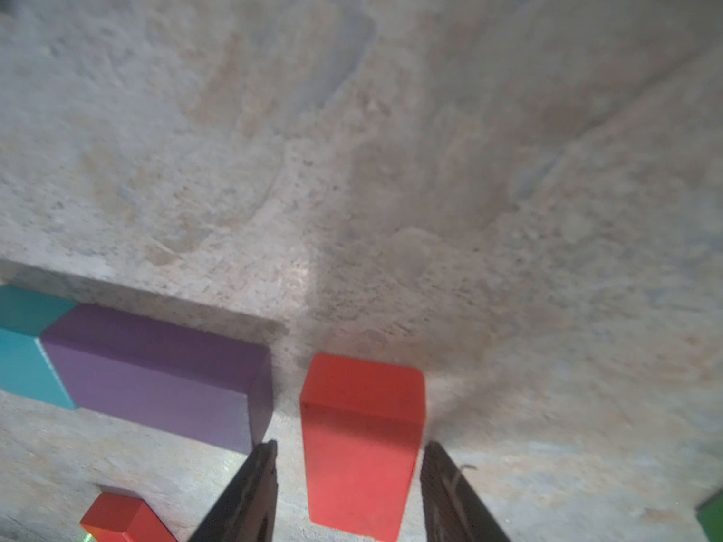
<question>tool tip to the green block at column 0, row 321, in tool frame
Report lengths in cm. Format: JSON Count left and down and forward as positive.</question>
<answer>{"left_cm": 9.8, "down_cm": -3.6, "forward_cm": 1.1}</answer>
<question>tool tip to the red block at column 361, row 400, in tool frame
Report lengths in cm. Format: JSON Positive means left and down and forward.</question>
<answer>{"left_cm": -0.3, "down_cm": -2.7, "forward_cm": -0.6}</answer>
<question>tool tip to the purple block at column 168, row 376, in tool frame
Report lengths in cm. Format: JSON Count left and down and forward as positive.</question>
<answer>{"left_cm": 4.7, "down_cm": -2.8, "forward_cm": -0.1}</answer>
